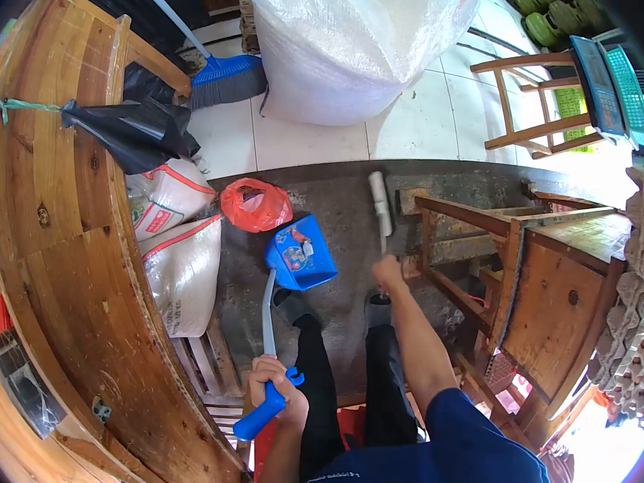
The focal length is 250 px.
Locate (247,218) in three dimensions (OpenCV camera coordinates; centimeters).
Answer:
(-19.8, -6.3, 64.1)

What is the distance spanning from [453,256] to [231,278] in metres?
0.88

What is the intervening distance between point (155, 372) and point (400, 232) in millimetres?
927

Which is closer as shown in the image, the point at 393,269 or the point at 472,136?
the point at 393,269

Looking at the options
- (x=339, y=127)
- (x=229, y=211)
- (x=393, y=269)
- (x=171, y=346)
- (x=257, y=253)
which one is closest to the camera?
(x=171, y=346)

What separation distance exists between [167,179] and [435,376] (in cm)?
76.2

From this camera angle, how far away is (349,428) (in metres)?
0.68

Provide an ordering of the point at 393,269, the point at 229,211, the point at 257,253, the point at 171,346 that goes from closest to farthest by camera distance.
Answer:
1. the point at 171,346
2. the point at 393,269
3. the point at 229,211
4. the point at 257,253

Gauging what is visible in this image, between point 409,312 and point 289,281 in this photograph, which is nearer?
point 409,312

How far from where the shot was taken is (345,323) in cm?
104.8

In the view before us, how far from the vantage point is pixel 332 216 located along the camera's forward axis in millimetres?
937

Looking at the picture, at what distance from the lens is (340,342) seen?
1.07 m

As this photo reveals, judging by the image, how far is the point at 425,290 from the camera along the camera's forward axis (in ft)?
3.35

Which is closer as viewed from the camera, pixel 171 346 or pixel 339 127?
pixel 171 346

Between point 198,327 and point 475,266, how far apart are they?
1174mm

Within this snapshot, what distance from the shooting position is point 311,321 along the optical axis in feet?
2.98

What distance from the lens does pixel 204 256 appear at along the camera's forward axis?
27.11 inches

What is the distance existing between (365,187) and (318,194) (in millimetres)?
182

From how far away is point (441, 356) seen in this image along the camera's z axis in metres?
0.34

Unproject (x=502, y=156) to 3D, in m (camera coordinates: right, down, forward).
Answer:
(0.853, -0.408, 0.883)

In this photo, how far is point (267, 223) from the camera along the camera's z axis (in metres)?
0.70

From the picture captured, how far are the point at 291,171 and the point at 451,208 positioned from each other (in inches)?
21.63

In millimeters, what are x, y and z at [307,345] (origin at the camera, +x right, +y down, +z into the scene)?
(-51, 367, 821)
